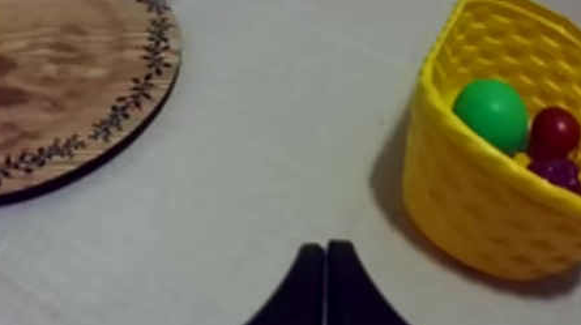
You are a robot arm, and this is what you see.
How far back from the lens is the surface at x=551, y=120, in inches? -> Maybe 15.2 in.
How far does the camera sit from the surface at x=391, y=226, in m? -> I'd estimate 0.335 m.
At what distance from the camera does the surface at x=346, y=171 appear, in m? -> Its depth is about 0.360 m.
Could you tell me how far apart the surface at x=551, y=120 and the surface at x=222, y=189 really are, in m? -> 0.274 m or so.
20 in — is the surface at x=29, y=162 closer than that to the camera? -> yes
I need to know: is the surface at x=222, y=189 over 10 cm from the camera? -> yes
